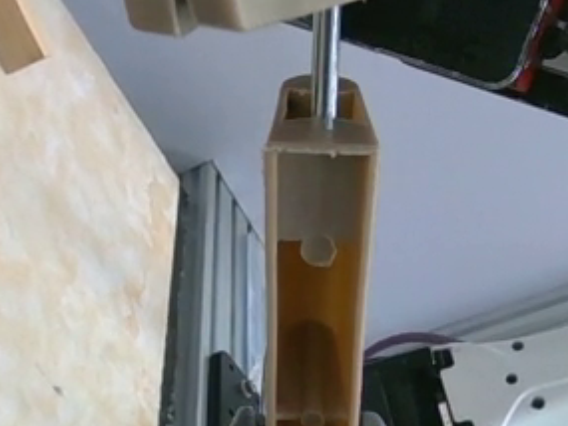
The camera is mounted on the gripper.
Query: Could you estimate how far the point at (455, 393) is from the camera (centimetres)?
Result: Roughly 47.0 centimetres
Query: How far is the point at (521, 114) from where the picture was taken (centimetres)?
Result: Roughly 73.0 centimetres
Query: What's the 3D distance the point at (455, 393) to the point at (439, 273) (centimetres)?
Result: Roughly 36.3 centimetres
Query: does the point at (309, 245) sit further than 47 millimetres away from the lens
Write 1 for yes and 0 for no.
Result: 1
